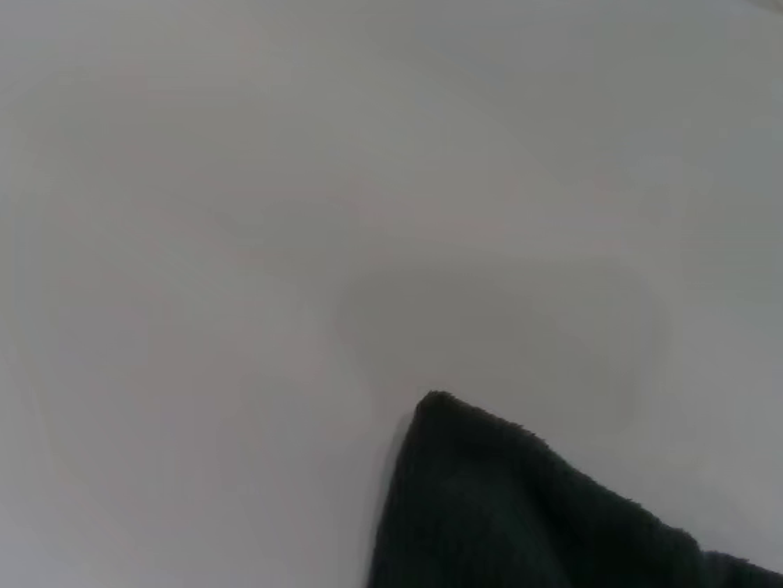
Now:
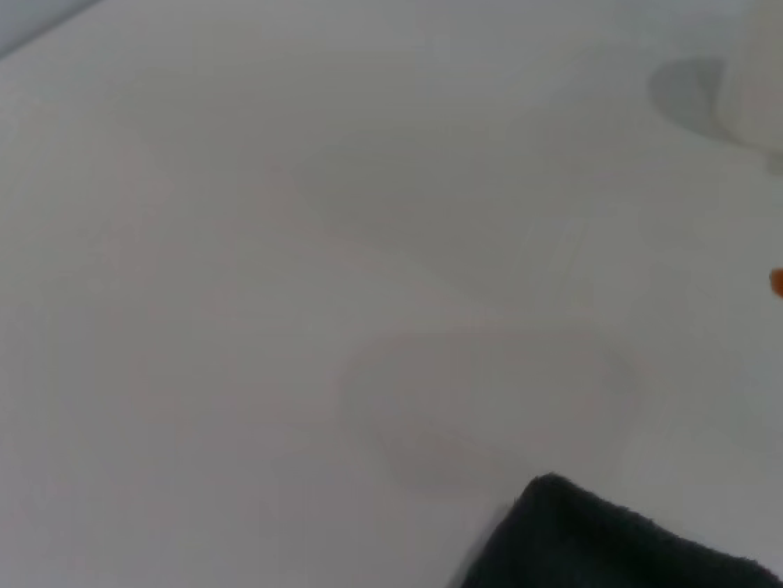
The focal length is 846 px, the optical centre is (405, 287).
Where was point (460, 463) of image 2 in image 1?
[484, 282]
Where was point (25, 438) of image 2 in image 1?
[51, 216]
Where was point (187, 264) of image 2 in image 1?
[218, 74]
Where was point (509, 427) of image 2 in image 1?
[535, 255]
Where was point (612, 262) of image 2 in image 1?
[652, 115]
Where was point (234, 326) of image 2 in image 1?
[264, 137]
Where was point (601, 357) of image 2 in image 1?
[633, 201]
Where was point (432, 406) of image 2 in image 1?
[460, 229]
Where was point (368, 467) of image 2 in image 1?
[392, 277]
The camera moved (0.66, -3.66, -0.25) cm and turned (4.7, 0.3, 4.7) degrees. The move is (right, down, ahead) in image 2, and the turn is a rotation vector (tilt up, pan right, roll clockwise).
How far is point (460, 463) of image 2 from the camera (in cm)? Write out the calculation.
Same point in image 1: (484, 282)
Lens distortion: small
Corrected for the turn = (484, 282) rotated by (-4.7, -0.3, -4.7) degrees = (482, 345)
Disparity in y = 345 − 463 = -118 px
Pixels from centre = 345 − 287 = 58 px
Depth = (focal length × move down − pixels from centre × move ahead) / disparity = (846 × (-3.66) − 58 × (-0.25)) / (-118) = (-3096.36 − (-14.5)) / (-118) = -3081.86 / (-118) = 26.1 cm
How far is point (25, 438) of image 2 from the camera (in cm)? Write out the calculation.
Same point in image 1: (51, 216)
Lens distortion: small
Corrected for the turn = (51, 216) rotated by (-4.7, -0.3, -4.7) degrees = (45, 315)
Disparity in y = 315 − 438 = -123 px
Pixels from centre = 315 − 287 = 28 px
Depth = (focal length × move down − pixels from centre × move ahead) / disparity = (846 × (-3.66) − 28 × (-0.25)) / (-123) = (-3096.36 − (-7)) / (-123) = -3089.36 / (-123) = 25.1 cm
